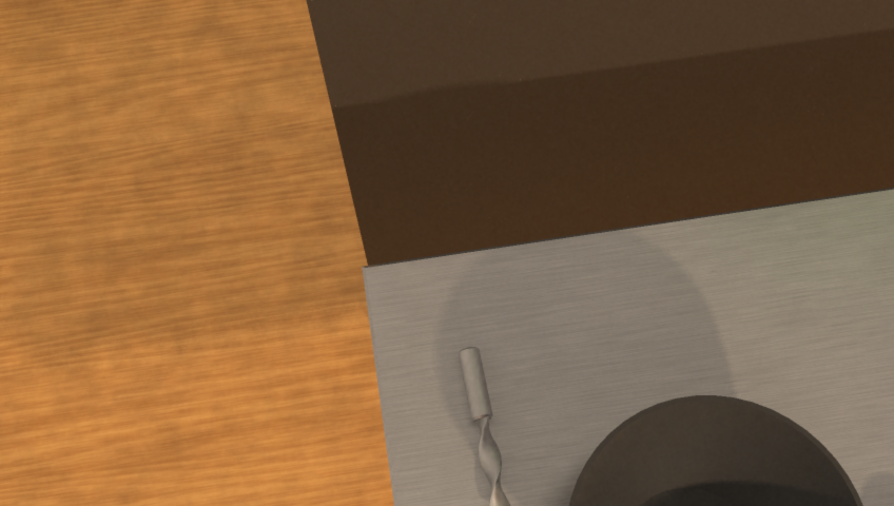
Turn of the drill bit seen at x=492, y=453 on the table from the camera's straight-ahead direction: 9°
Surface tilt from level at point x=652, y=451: 61°
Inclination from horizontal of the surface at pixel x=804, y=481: 66°
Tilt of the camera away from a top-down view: 20°
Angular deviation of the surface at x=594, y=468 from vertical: 17°
